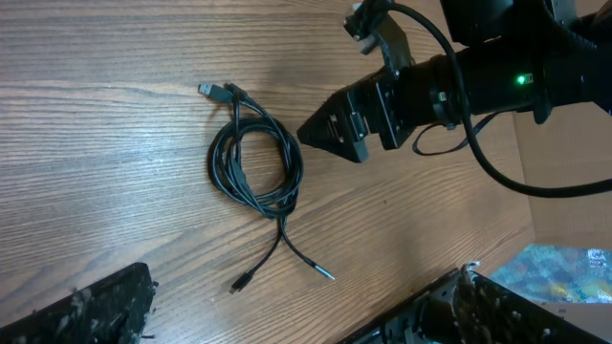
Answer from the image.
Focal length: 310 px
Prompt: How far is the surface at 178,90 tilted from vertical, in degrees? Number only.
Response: 90

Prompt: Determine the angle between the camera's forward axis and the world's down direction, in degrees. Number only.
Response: 35

